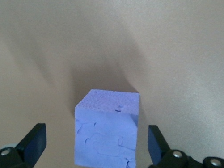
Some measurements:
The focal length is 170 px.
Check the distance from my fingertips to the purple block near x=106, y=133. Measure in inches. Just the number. 0.4
